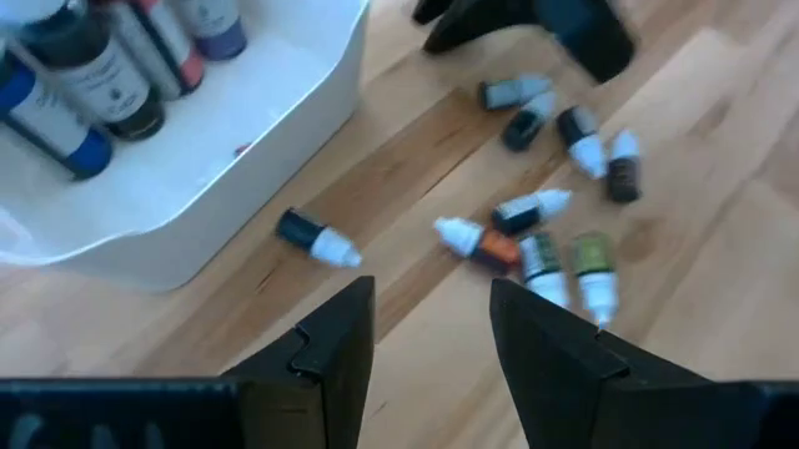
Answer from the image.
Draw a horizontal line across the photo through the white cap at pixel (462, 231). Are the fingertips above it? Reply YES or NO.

NO

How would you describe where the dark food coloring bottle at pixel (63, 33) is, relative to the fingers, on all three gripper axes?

0.161 meters to the left; 0.076 meters up; 0.099 meters forward

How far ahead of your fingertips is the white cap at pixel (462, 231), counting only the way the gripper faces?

0.115 meters

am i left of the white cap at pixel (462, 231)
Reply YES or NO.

YES

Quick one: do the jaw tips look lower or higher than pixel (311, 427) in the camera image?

higher

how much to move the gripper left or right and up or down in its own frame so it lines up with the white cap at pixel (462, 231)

0.023 meters to the right; 0.023 meters down

